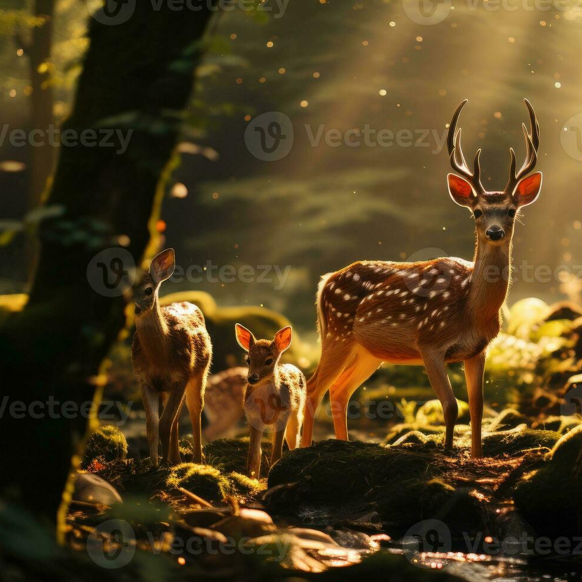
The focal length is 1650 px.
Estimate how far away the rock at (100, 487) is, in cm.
1172.7
